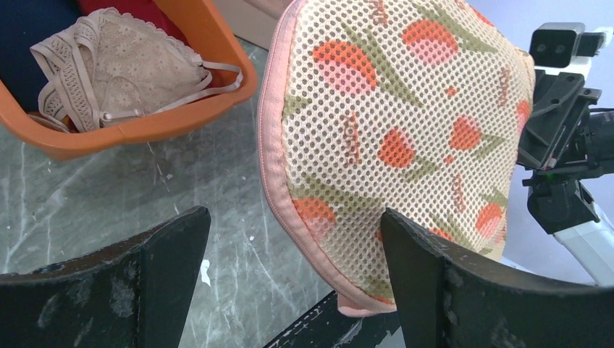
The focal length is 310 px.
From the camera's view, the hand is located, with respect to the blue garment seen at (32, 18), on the right.
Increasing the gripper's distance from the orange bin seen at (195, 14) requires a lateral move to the right.
